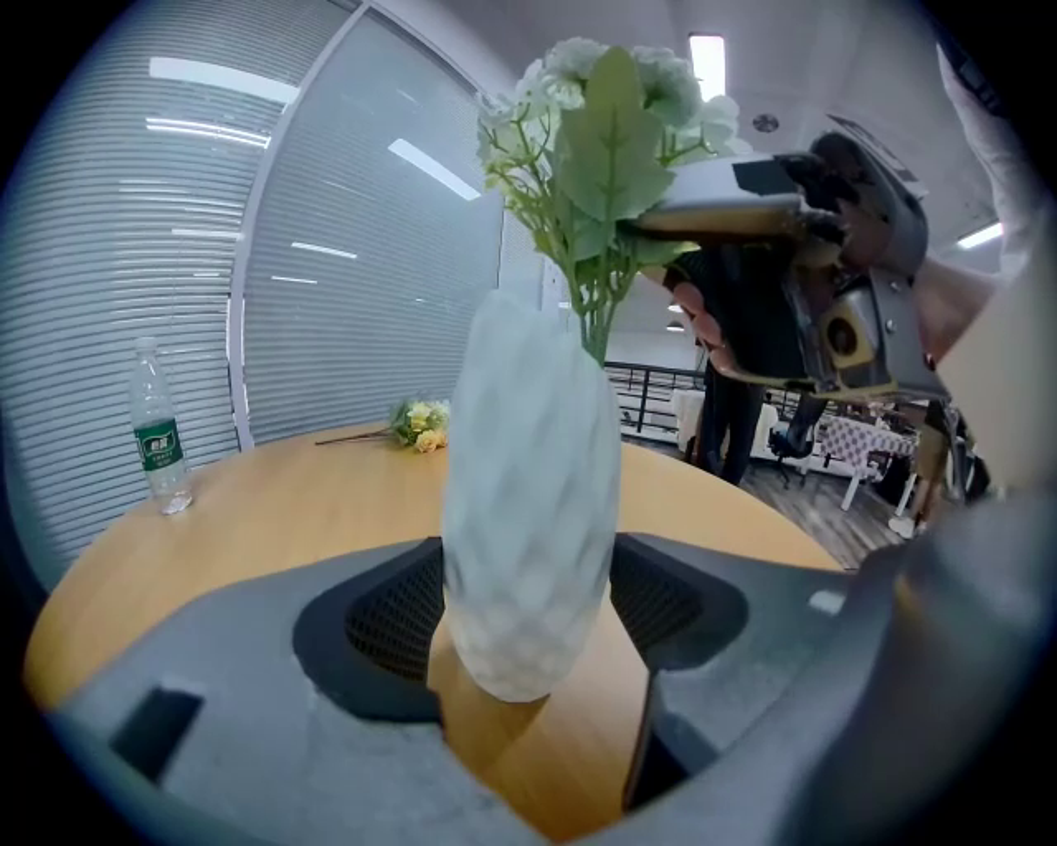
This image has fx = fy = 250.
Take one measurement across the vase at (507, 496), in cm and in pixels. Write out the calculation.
Real span ≈ 5.7 cm
Edges: (446, 492), (616, 505)
Span in the image = sqrt((616 - 446)^2 + (505 - 492)^2) = 170 px
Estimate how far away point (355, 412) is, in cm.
71.7
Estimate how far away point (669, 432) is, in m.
3.185
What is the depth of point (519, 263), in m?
1.362
